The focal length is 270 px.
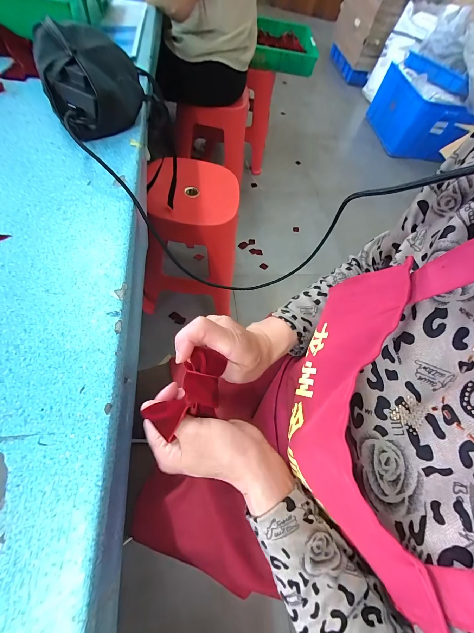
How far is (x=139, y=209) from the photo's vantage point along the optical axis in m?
0.39

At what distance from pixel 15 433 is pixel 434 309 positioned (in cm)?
34.1

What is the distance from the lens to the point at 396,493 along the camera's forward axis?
0.16m

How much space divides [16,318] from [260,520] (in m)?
0.30

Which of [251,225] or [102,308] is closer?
[102,308]

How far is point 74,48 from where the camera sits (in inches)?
16.11

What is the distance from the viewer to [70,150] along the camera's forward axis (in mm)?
408

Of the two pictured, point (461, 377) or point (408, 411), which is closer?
point (461, 377)

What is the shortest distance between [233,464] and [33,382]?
200 millimetres

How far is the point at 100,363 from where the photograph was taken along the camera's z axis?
0.27 metres

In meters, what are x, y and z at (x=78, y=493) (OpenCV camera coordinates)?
(-0.130, 0.144, 0.218)

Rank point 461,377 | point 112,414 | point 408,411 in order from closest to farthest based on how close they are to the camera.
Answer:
point 461,377 → point 408,411 → point 112,414

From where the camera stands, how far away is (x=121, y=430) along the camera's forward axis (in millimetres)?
285

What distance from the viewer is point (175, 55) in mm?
922

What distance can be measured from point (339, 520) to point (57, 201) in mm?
463

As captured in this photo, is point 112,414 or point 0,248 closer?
point 112,414

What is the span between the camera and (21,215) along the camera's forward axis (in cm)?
33.6

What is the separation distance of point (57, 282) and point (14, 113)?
353mm

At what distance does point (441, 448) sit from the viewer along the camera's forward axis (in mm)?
152

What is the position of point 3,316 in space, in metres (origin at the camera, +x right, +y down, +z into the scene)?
(-0.240, 0.000, 0.274)

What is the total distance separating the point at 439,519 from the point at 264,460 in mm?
120

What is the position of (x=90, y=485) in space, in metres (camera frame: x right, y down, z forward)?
(-0.121, 0.140, 0.222)

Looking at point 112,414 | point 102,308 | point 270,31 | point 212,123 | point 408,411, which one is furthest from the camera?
point 270,31
